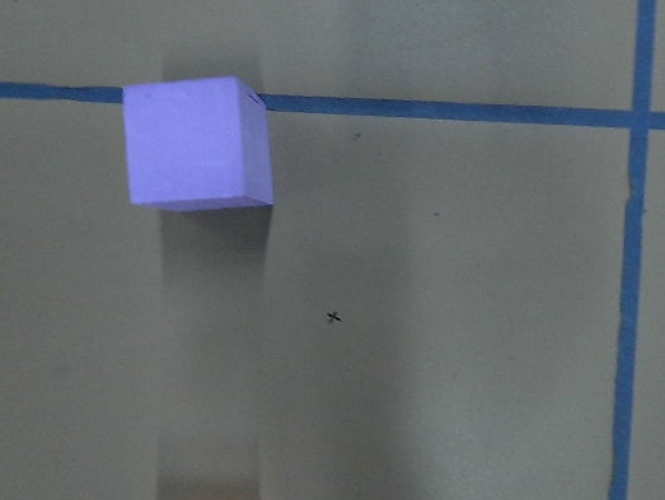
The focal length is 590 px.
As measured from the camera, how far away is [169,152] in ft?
0.965

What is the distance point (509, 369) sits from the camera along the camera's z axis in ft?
1.097

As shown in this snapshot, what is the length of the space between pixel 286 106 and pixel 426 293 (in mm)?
138

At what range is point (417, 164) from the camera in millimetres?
339

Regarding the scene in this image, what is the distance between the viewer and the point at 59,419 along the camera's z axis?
369 mm

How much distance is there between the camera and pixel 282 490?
1.154 feet

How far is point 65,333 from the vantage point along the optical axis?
367 millimetres

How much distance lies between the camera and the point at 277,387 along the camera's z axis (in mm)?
351

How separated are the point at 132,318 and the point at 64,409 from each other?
0.234 feet

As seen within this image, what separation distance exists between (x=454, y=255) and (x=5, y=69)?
0.985 feet

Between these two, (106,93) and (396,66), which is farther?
(106,93)

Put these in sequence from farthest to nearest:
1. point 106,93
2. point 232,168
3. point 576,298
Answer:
point 106,93
point 576,298
point 232,168

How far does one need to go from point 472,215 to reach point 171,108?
0.174 m

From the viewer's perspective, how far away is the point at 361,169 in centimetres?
34.3

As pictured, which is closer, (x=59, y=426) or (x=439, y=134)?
(x=439, y=134)

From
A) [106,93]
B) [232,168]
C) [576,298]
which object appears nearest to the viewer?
[232,168]

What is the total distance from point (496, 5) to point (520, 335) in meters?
0.190

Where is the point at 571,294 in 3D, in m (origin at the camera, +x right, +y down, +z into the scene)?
(0.136, 0.025, 0.329)

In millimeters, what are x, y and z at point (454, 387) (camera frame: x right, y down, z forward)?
(70, 79, 338)

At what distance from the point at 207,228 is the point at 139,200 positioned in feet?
0.207

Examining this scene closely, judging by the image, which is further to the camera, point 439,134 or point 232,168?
point 439,134

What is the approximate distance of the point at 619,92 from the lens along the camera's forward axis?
32.4 centimetres

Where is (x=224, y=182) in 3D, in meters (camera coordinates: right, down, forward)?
(-0.053, -0.033, 0.291)
